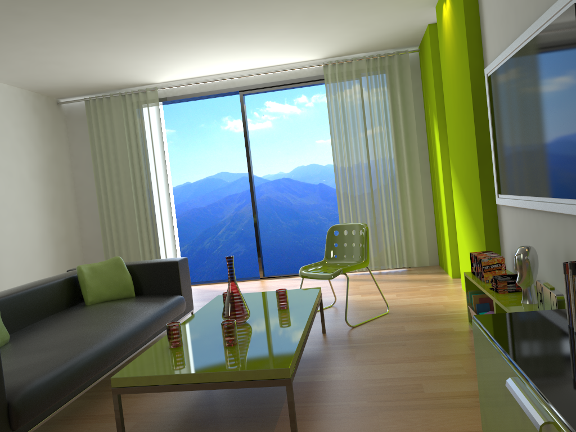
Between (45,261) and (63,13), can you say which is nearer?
(63,13)

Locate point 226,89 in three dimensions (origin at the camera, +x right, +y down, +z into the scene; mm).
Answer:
(-776, -1612, 6338)

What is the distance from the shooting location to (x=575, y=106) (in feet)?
6.84

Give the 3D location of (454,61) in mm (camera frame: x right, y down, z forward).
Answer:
(1346, -1250, 4040)

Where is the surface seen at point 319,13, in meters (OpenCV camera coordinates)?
(0.28, -1.80, 4.45)

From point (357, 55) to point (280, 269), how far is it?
24.6ft

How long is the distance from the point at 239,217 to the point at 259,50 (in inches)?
294

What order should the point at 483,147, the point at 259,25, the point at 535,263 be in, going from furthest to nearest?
the point at 259,25 > the point at 483,147 > the point at 535,263

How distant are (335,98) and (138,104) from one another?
253 centimetres

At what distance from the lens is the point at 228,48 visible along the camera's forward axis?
5.19 meters

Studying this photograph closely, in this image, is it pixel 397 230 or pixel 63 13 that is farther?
pixel 397 230

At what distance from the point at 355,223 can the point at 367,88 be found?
2.34 m

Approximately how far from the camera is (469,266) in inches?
168

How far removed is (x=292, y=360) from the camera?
2.19 m

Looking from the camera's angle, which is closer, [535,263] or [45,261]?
[535,263]

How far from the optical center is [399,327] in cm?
370

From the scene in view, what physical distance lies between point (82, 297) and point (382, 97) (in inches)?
156

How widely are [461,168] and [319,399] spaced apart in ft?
8.08

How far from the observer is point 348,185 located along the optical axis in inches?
239

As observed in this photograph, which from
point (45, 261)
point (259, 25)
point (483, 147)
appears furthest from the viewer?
point (45, 261)

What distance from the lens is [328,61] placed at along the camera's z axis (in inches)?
241

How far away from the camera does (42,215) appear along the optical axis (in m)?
6.01

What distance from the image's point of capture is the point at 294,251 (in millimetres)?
12615
